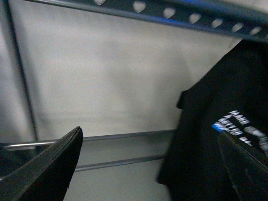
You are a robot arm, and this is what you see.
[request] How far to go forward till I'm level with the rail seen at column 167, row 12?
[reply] 24.1 centimetres.
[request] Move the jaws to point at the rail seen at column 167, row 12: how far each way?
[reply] 4.8 centimetres to the right; 5.9 centimetres up.
